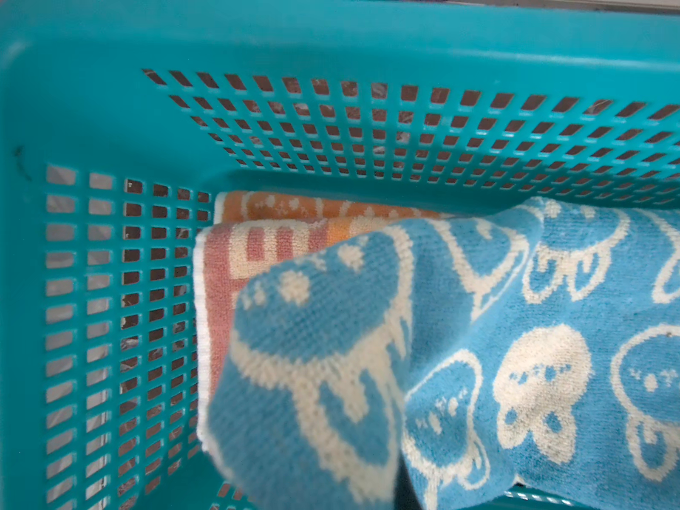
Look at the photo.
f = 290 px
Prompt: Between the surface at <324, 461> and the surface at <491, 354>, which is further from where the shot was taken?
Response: The surface at <491, 354>.

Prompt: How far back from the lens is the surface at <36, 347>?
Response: 0.123 m.

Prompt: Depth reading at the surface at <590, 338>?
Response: 0.125 m.

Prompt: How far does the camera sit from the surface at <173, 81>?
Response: 0.113 m.

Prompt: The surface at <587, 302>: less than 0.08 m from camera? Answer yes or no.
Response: No.

